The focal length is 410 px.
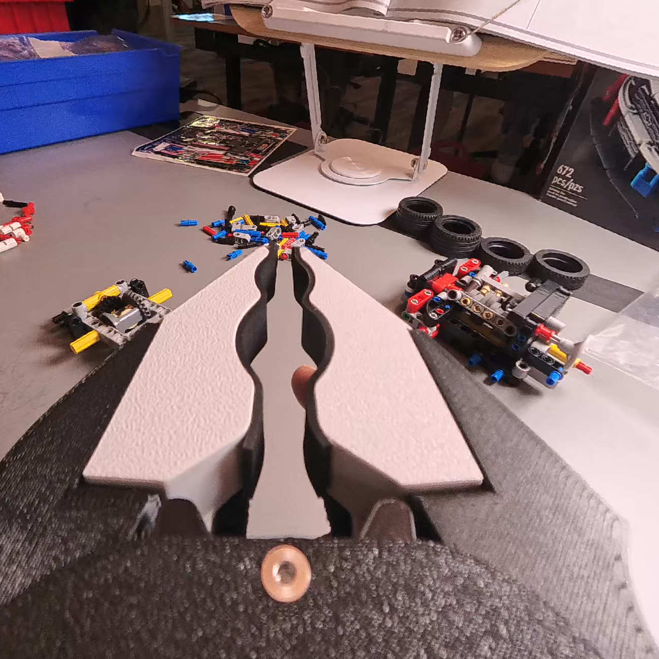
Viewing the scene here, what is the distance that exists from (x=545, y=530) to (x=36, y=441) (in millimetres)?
80

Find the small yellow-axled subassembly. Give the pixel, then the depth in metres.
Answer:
(114, 313), 0.256 metres

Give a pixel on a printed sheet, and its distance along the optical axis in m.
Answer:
[217,144], 0.535 m

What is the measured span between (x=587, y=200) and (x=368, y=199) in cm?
22.9

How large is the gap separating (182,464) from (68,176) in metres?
0.492

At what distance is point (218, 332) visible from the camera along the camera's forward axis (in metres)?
0.092

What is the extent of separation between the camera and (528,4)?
0.301 metres

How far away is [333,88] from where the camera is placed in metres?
1.767

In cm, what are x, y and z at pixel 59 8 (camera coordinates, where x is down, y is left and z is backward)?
(-61.2, 51.3, -65.9)

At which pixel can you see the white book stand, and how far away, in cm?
(350, 167), 48.0 cm

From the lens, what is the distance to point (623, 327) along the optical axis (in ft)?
1.007

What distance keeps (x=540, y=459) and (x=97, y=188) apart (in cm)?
47.6

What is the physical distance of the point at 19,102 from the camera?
0.424m

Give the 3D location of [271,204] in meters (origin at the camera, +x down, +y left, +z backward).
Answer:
(-0.138, 0.065, -0.420)

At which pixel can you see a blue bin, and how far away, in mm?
(53, 88), 441 mm

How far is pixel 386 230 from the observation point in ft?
1.332

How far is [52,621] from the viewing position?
4.7cm

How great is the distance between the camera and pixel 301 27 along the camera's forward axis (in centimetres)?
36.8
